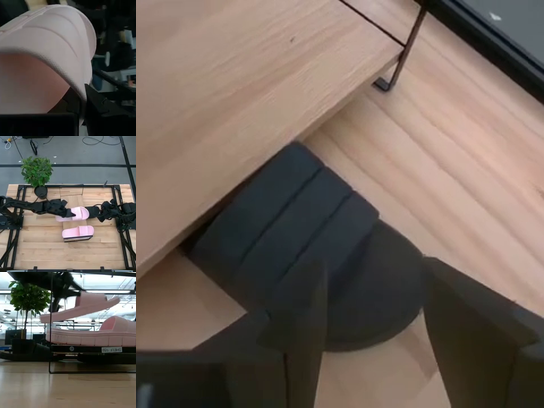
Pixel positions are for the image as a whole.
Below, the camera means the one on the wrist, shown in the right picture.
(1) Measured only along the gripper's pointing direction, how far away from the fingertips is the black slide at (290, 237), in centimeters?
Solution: 9.2
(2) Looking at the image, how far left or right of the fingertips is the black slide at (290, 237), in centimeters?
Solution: left by 4.1
